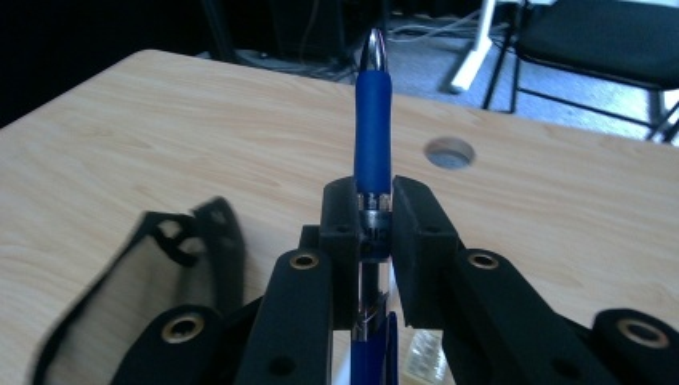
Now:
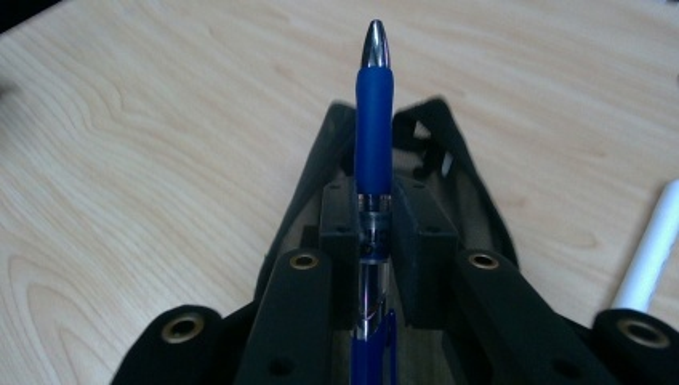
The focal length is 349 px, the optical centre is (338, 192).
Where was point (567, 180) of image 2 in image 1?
hidden
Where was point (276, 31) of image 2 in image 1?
[139, 157]
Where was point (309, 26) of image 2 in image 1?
[167, 150]
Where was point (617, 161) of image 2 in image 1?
hidden
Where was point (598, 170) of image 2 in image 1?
hidden
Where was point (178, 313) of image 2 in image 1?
on the gripper
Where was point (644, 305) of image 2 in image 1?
hidden
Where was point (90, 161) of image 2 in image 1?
out of view
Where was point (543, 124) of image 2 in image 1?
hidden
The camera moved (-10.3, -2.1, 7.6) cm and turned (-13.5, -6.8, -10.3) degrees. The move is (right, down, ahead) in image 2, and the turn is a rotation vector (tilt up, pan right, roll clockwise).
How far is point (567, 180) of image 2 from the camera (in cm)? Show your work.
Match in image 1: hidden, so can't triangulate
Depth ≈ 21.6 cm
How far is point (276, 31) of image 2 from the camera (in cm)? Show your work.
Match in image 1: (139, 157)
Lens distortion: small
With the camera's turn undone = (139, 157) rotated by (13.5, 6.8, 10.3) degrees = (197, 43)
Disparity in x = 197 - 276 = -79 px
Pixels from centre = 197 - 338 = -141 px
Depth = (focal length × move right - pixels from centre × move ahead) / disparity = (349 × (-10.3) - (-141) × 7.6) / (-79) = (-3594.7 - (-1071.6)) / (-79) = -2523.1 / (-79) = 31.9 cm
